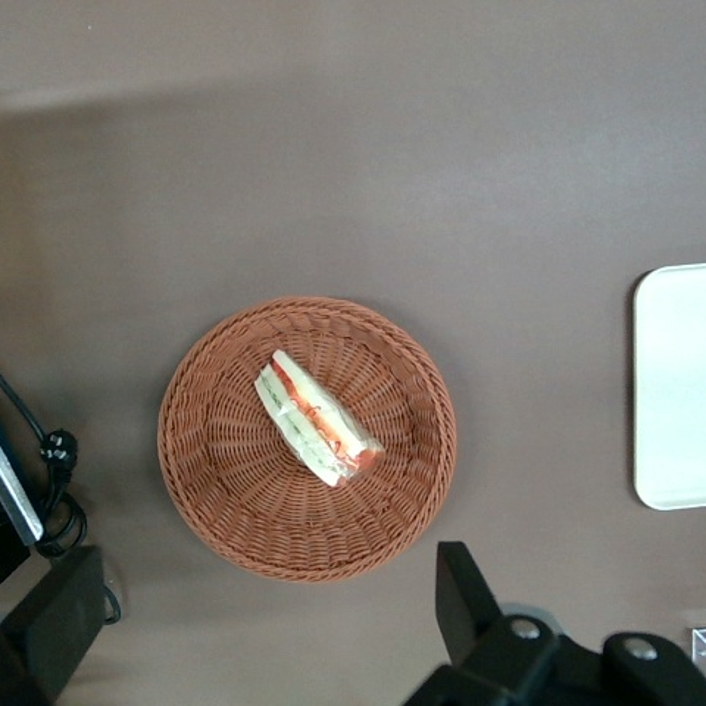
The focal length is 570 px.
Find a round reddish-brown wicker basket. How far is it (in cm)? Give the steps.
Position in the image: (246, 496)
Opposite edges: (158, 439), (455, 439)
Size in pixels = 455 - 158 = 297 px
Real size ~ 29.1 cm
Distance = focal length * real size / size in pixels = 570 * 29.1 / 297 = 55.8 cm
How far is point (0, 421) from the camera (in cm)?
61.3
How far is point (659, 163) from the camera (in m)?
0.570
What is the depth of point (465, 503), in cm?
63.0
